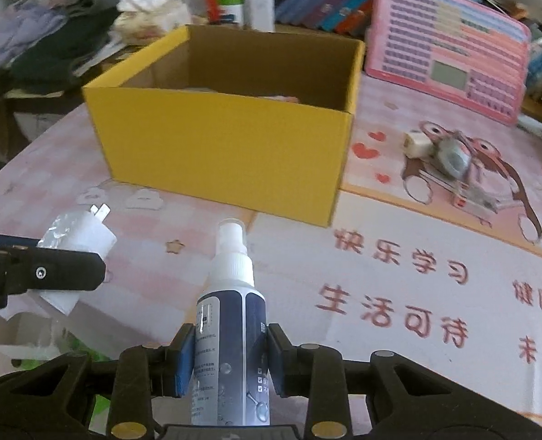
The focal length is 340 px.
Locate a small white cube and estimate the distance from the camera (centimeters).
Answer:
(418, 142), 38.4 centimeters

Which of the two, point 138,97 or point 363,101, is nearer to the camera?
point 138,97

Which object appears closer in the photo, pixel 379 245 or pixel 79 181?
pixel 379 245

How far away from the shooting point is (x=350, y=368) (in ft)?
0.282

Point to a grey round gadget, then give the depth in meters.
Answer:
[452, 158], 0.354 meters

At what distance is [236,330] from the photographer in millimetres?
119

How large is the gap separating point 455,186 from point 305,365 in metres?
0.365

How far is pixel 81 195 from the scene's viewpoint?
333 mm

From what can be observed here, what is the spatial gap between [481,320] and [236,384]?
249mm

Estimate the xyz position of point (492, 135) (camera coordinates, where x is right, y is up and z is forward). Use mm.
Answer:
(385, 151, 483)

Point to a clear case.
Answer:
[482, 198]

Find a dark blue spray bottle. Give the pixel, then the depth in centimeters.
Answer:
(231, 353), 11.3 centimeters

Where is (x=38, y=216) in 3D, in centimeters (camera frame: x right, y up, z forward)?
(-25.3, 0.9, 31.0)

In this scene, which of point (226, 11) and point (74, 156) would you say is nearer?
point (74, 156)

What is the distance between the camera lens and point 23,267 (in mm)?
102

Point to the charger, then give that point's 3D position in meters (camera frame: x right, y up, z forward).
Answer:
(76,239), at (-0.096, -0.008, 0.149)

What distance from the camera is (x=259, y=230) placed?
306mm

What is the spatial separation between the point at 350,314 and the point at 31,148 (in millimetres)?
480

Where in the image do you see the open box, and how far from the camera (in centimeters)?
(231, 144), 27.3 centimeters

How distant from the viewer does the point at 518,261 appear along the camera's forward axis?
0.298m

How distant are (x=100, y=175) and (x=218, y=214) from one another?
0.523 ft

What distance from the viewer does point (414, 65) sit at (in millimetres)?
546

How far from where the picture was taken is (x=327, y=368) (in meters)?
0.080
